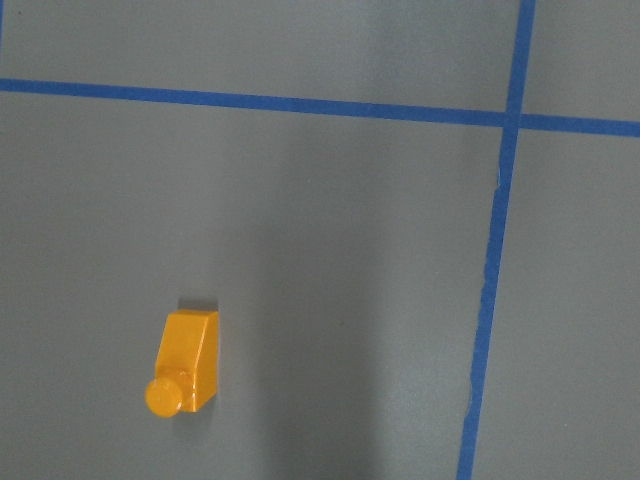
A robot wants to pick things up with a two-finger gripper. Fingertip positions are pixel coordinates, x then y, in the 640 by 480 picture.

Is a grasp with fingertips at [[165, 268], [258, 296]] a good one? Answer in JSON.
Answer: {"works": false, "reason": "misses"}

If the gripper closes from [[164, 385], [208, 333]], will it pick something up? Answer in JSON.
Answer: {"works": false, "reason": "slips"}

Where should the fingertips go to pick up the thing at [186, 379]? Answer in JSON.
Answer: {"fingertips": [[151, 355], [221, 360]]}

